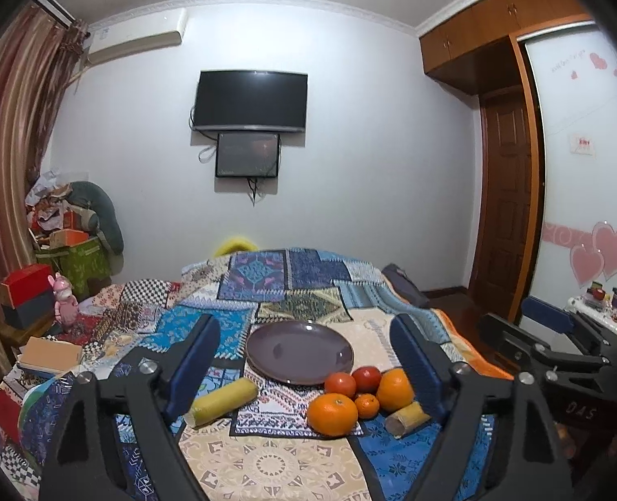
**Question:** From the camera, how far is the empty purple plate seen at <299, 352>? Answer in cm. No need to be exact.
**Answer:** 44 centimetres

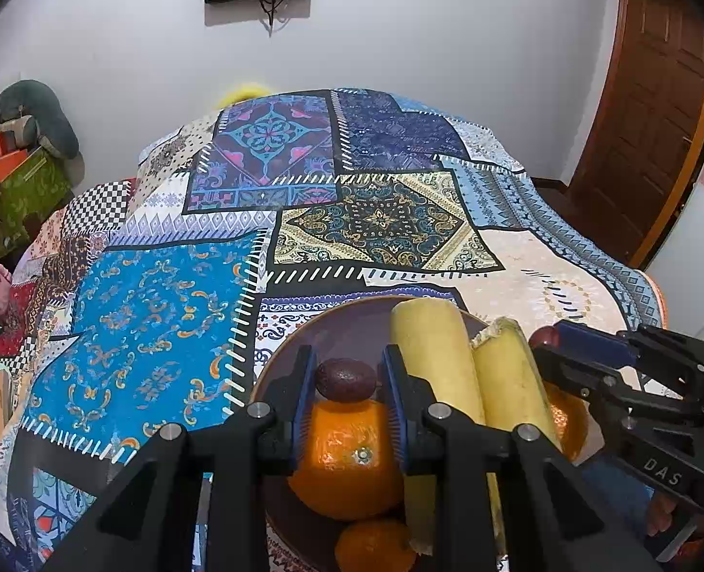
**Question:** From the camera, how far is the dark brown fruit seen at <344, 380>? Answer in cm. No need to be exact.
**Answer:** 11 centimetres

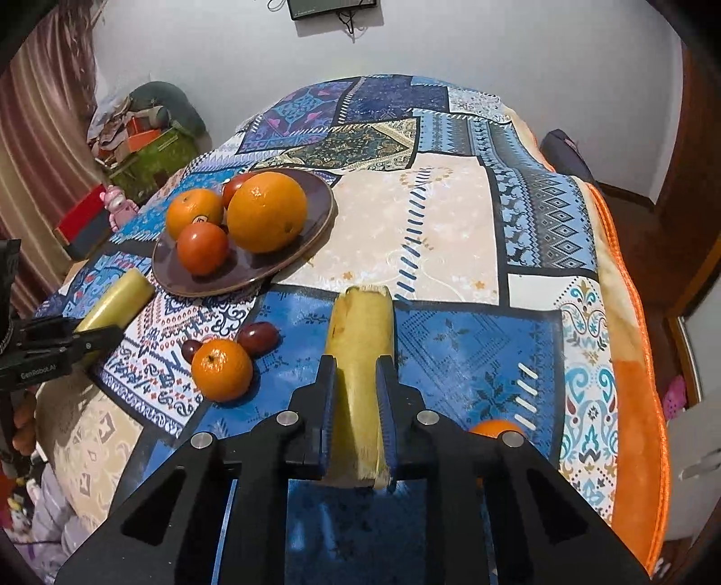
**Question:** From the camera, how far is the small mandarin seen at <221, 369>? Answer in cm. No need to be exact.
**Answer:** 14 centimetres

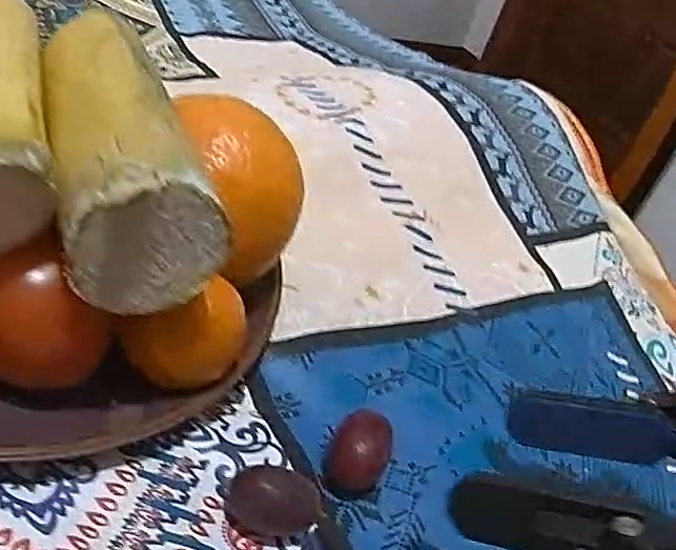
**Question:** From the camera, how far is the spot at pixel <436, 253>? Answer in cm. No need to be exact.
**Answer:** 28 centimetres

